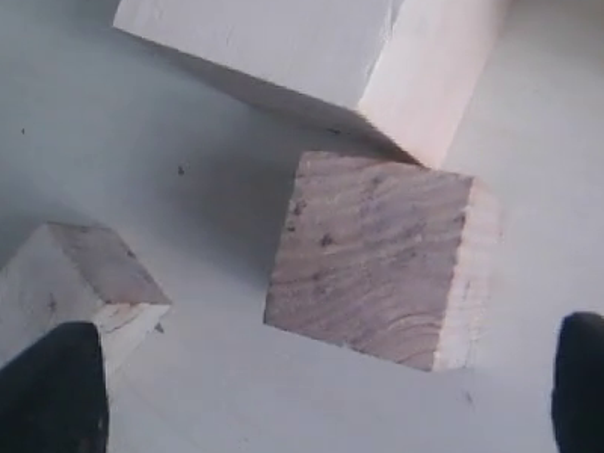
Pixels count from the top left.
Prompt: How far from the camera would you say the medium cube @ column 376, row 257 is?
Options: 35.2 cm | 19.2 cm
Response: 19.2 cm

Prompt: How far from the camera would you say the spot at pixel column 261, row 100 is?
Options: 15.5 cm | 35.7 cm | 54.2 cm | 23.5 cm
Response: 23.5 cm

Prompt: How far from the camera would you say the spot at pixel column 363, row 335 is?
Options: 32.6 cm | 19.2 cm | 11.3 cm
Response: 19.2 cm

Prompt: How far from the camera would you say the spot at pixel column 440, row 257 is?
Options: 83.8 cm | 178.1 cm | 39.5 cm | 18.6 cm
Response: 18.6 cm

